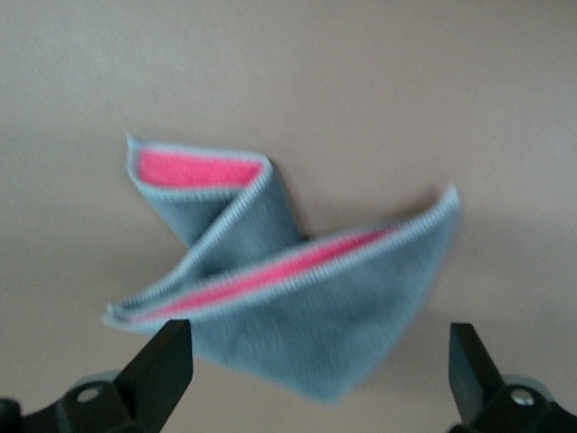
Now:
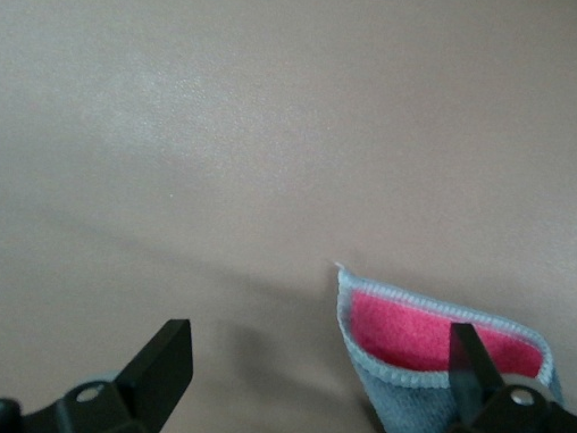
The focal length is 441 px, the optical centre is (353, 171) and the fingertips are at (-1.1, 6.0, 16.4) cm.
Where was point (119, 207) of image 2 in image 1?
out of view
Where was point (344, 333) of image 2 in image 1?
[130, 175]
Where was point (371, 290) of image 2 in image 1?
[154, 147]
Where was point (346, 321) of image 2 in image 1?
[134, 168]
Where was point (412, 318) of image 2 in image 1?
[185, 161]
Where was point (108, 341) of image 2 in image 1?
out of view
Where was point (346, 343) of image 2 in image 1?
[134, 181]
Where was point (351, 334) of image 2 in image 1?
[138, 176]
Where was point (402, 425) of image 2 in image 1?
[179, 227]
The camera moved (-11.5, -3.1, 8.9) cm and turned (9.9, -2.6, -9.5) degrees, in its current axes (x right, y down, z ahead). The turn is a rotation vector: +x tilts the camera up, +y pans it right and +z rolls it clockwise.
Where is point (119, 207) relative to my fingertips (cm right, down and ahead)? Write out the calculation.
Match in image 1: out of view, so can't triangulate
Estimated depth ~ 18.2 cm
Right of the camera = (x - centre x) * depth / focal length = (119 - 353) * 18.2 / 441 = -9.7 cm
Down from the camera = (y - centre y) * depth / focal length = (207 - 171) * 18.2 / 441 = 1.5 cm
Offset = (right, down, depth) - fingertips = (-9.7, 1.5, 18.2) - (-1.1, 6.0, 16.4) = (-8.6, -4.5, 1.8) cm
Between the fingers? no
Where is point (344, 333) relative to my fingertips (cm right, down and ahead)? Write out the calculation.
Match in image 1: (130, 175)
Lens distortion: small
Without the rotation = (130, 175) rotated by (-9.9, 2.6, 9.5) degrees = (149, 216)
Disparity in x = 149 - 344 = -195 px
Pixels from centre = 149 - 353 = -204 px
Depth = (focal length * move right - pixels from centre * move ahead) / disparity = (441 * (-11.5) - (-204) * 8.9) / (-195) = (-5071.5 - (-1815.6)) / (-195) = -3255.9 / (-195) = 16.7 cm
Right of the camera = (x - centre x) * depth / focal length = (344 - 353) * 16.7 / 441 = -0.3 cm
Down from the camera = (y - centre y) * depth / focal length = (333 - 171) * 16.7 / 441 = 6.1 cm
Offset = (right, down, depth) - fingertips = (-0.3, 6.1, 16.7) - (-1.1, 6.0, 16.4) = (0.8, 0.1, 0.3) cm
Between the fingers? yes
